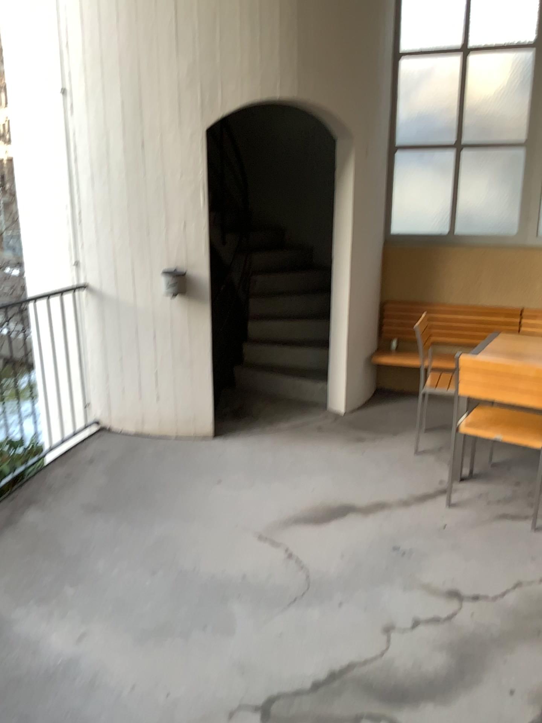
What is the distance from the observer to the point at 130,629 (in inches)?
89.2

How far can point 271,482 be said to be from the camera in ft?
11.4

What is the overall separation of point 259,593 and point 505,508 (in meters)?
1.47

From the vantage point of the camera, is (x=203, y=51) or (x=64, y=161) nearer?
(x=203, y=51)

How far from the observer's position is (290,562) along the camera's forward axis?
271 centimetres

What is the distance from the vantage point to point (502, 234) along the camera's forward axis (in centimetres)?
478

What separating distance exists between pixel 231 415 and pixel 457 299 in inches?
80.4

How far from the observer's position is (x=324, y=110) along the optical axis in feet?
12.7

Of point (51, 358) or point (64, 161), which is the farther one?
point (51, 358)

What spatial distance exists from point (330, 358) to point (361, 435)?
2.27 ft

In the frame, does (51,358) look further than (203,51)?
Yes

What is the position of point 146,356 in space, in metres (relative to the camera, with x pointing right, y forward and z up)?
(-0.82, 4.01, -0.02)

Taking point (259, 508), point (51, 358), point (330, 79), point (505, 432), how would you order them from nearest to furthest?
point (505, 432), point (259, 508), point (330, 79), point (51, 358)

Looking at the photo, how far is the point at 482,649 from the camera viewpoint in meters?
2.19

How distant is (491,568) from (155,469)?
1951mm

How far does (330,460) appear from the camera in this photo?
12.4 feet

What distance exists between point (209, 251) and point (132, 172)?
67 cm

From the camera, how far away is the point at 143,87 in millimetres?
3588

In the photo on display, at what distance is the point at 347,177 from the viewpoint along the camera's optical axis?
4238 mm

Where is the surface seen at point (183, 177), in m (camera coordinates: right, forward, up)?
(-0.53, 3.69, 1.08)

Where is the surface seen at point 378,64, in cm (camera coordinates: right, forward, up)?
(77, 427, 205)

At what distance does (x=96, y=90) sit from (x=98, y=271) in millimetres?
1104

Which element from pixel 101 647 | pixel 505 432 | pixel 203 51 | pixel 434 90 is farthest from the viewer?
pixel 434 90
